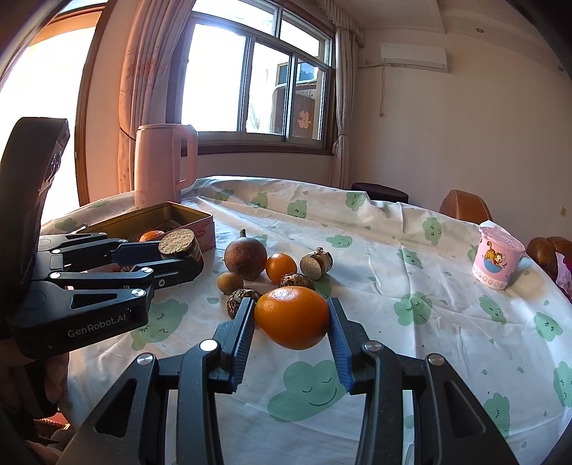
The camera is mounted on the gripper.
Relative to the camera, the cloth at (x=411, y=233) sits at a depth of 0.379 m.
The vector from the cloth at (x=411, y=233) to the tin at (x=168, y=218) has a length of 0.474 m.
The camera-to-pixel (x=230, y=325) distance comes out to 0.089 m.
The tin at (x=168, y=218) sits 0.381 m from the camera.
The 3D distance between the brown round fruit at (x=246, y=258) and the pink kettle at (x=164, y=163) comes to 0.399 m.
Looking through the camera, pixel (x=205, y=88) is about 1.119 m away.
